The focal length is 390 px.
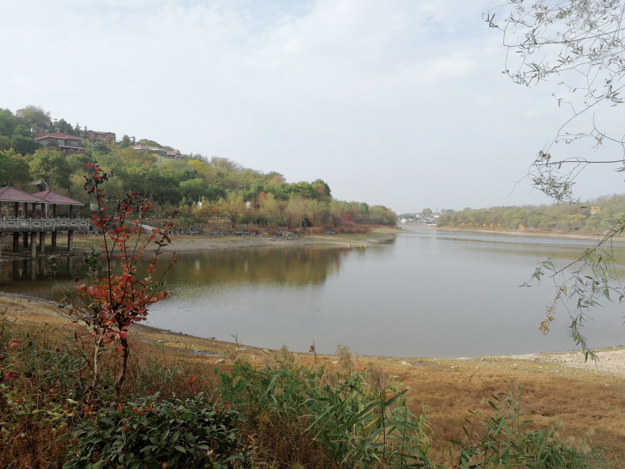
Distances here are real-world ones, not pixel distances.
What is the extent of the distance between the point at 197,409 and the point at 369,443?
100 centimetres

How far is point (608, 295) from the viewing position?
3.16 meters

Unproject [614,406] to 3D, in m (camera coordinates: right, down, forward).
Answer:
(4.31, 2.46, 5.54)

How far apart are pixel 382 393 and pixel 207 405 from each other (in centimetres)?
104

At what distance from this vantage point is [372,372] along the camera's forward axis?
92.4 inches

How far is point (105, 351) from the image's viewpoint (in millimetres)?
3176

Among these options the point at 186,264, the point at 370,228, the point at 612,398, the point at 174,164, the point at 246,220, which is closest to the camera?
the point at 612,398

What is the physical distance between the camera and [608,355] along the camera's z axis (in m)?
9.78

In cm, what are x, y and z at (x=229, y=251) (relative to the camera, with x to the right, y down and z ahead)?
(-735, 149, 3447)

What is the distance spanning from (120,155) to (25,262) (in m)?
49.5

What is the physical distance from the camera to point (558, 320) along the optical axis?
14.4 metres

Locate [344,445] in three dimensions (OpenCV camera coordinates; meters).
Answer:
(0.20, 1.35, 2.48)

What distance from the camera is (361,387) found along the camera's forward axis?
2.97 metres

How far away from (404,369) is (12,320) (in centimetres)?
681

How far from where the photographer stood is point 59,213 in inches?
1198

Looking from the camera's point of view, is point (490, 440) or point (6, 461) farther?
point (490, 440)

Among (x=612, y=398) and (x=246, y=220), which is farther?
(x=246, y=220)

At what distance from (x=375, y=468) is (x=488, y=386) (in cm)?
482

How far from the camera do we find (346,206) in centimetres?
7581

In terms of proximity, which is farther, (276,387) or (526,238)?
(526,238)

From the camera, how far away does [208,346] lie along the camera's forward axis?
28.7 feet

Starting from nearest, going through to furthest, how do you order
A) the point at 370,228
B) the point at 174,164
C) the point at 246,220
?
the point at 246,220, the point at 174,164, the point at 370,228

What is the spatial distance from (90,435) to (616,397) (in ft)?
24.0
